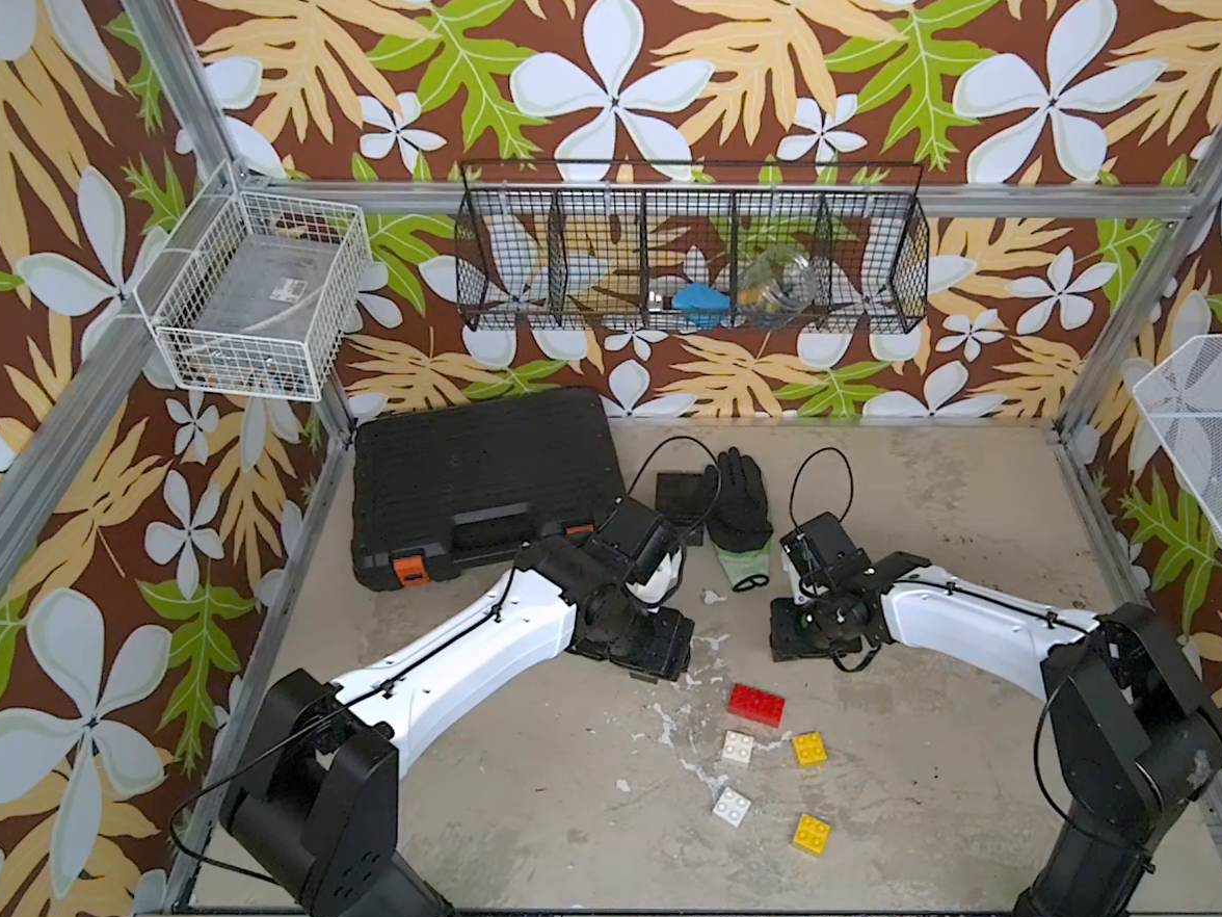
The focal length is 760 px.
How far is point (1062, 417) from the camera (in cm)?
124.4
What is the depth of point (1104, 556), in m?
1.10
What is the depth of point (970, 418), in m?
1.27
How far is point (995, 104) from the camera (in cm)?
87.5
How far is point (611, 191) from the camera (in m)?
0.93
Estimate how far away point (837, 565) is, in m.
0.76
